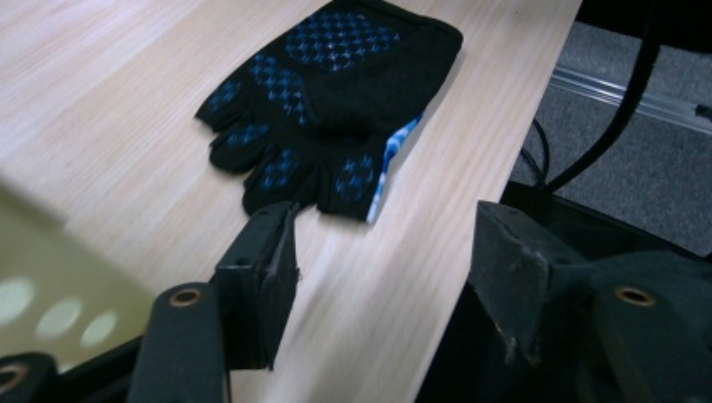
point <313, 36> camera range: 18 centimetres
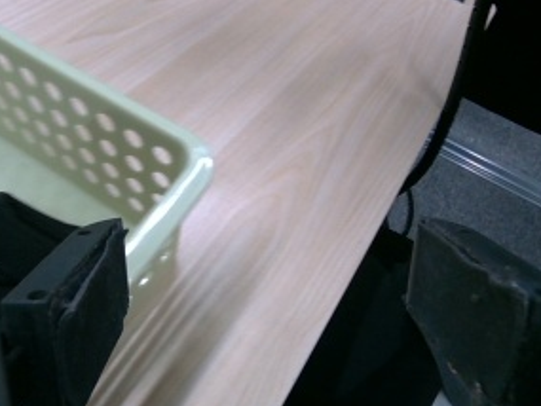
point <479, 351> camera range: 8 centimetres
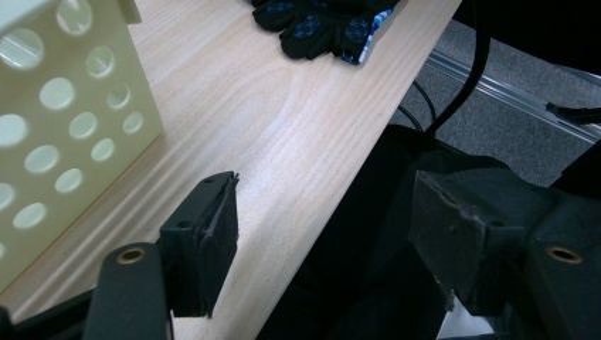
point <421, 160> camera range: 28 centimetres
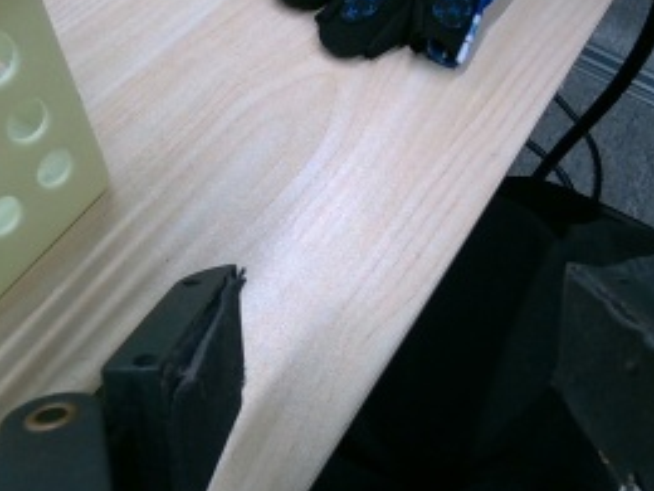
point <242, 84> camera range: 17 centimetres
